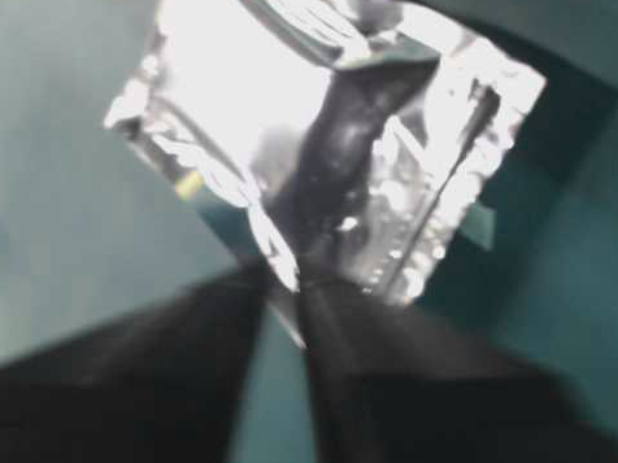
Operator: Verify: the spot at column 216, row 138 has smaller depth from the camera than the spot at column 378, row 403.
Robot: no
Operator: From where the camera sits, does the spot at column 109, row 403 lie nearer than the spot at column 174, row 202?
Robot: yes
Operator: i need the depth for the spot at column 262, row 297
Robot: 0.140 m
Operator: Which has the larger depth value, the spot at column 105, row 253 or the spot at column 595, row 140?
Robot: the spot at column 105, row 253
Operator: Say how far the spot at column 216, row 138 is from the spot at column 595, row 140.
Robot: 0.163 m
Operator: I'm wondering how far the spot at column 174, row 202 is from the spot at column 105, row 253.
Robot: 0.063 m
